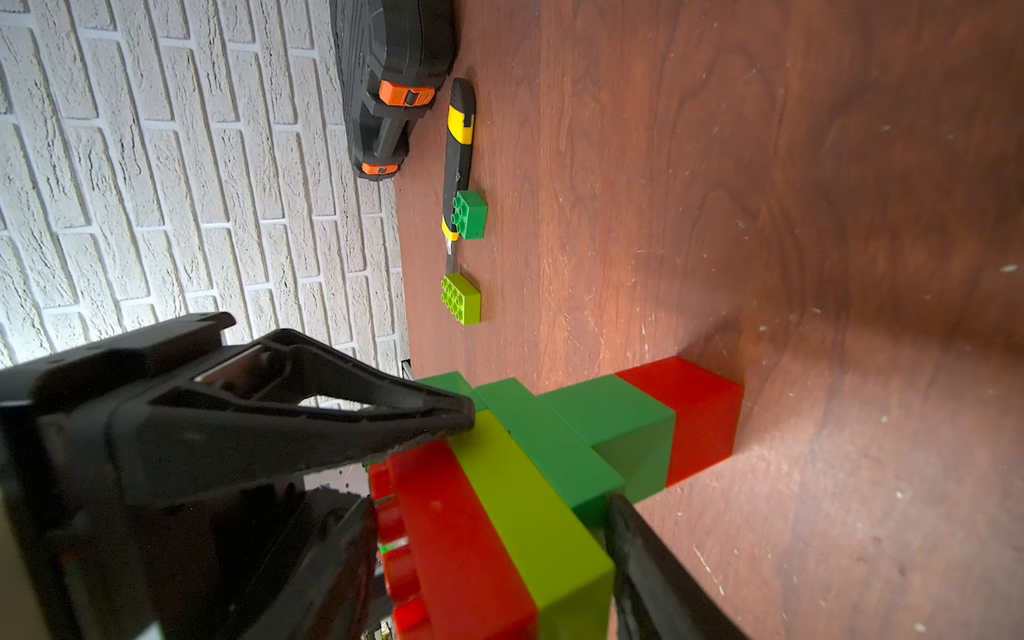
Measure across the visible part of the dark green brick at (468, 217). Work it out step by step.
Real span ≈ 4.1 cm
Edge pixels: (466, 239), (472, 191)
Apparent span = √((472 − 466)² + (239 − 191)²) = 48 px
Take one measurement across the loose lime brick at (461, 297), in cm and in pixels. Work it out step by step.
Real span ≈ 6.4 cm
Edge pixels: (444, 276), (480, 321)
Apparent span = √((480 − 444)² + (321 − 276)²) = 58 px
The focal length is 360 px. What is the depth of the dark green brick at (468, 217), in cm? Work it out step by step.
Depth = focal length × real span ÷ apparent span = 360 × 4.1 ÷ 48 = 30.7 cm
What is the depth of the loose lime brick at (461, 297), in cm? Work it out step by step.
Depth = focal length × real span ÷ apparent span = 360 × 6.4 ÷ 58 = 39.7 cm
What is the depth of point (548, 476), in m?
0.097
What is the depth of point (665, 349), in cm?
16.8
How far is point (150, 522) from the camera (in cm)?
9.8
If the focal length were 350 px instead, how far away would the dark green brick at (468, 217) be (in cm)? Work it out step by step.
Depth = focal length × real span ÷ apparent span = 350 × 4.1 ÷ 48 = 29.9 cm
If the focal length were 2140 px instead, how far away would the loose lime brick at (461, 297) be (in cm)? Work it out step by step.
Depth = focal length × real span ÷ apparent span = 2140 × 6.4 ÷ 58 = 236.1 cm
